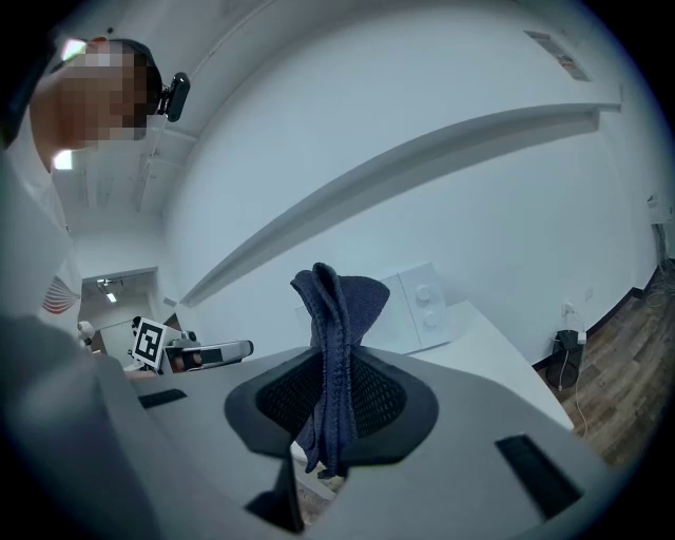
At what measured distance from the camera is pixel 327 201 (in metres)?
0.88

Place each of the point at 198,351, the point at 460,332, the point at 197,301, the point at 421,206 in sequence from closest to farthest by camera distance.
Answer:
the point at 198,351
the point at 460,332
the point at 421,206
the point at 197,301

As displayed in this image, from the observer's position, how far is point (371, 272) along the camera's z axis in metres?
0.83

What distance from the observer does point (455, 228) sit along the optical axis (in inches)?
25.42

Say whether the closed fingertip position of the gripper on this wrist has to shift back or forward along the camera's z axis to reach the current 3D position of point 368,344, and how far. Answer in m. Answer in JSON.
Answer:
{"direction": "forward", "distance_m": 0.355}

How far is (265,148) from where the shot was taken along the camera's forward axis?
2.689ft

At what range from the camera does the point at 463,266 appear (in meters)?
0.65

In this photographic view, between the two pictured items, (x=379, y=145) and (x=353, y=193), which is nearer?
(x=379, y=145)

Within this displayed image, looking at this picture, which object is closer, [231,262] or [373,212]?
[373,212]

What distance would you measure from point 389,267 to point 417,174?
0.49 m

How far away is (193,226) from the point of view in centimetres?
128.9

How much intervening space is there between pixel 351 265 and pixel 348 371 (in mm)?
788

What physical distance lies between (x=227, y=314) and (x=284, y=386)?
73.25 inches

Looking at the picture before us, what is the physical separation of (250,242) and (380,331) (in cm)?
98.0

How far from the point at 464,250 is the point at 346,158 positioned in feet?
2.30

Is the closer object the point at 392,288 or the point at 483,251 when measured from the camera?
the point at 392,288

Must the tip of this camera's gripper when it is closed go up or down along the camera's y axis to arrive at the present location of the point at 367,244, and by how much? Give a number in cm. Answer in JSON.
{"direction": "up", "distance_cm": 17.7}

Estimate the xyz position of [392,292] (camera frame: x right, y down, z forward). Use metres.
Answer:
(0.153, 0.069, 0.424)

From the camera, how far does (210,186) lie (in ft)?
3.60

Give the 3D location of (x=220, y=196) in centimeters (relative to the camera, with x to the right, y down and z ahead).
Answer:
(-92.6, -56.6, 104.1)

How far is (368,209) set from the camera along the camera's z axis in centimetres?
80.0

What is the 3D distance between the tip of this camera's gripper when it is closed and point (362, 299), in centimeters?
4.1

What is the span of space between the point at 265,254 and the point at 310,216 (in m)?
0.47

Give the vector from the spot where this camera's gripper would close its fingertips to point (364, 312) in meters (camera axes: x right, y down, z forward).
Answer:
(0.027, -0.020, 0.008)

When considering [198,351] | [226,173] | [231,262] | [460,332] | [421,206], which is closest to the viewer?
[198,351]

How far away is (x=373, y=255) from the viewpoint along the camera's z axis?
2.677 feet

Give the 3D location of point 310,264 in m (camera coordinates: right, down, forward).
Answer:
(-0.166, -0.022, 0.974)
